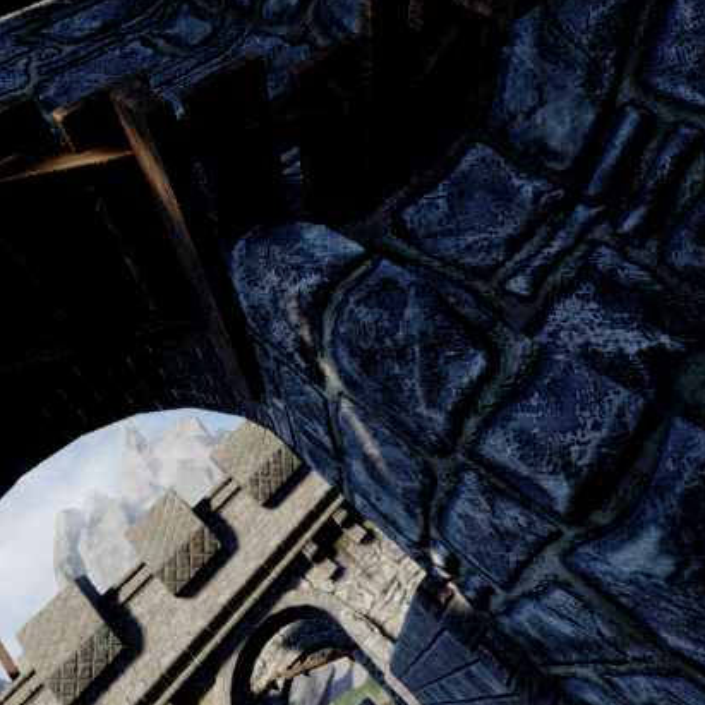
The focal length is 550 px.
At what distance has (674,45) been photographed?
204 cm

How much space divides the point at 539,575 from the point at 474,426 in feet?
2.78

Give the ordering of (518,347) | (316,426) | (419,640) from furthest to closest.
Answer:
(419,640)
(316,426)
(518,347)

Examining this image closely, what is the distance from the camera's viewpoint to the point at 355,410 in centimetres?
254

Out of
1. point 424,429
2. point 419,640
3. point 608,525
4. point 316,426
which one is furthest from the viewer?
point 419,640

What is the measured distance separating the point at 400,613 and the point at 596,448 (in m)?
12.2

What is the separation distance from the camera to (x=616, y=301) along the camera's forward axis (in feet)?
7.63

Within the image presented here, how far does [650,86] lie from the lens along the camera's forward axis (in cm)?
221

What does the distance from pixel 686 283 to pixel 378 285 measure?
1.37 m

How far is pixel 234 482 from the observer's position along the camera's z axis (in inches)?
543

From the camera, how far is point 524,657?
337cm

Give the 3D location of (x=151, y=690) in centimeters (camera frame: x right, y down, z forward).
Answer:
(-397, 660, 1172)

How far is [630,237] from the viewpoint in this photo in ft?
8.05

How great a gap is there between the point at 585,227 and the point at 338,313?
1.30m

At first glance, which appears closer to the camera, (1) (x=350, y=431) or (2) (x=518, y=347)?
(2) (x=518, y=347)

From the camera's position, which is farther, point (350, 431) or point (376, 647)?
point (376, 647)

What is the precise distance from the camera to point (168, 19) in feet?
12.1

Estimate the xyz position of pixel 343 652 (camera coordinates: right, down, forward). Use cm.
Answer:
(-26, 942, 1868)

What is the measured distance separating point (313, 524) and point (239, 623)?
98.1 inches

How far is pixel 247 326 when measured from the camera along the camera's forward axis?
112 inches

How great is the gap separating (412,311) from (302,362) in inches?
30.3

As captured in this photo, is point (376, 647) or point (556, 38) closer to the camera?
point (556, 38)

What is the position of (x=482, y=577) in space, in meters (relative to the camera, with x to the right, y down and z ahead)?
(0.65, 1.10, 2.88)
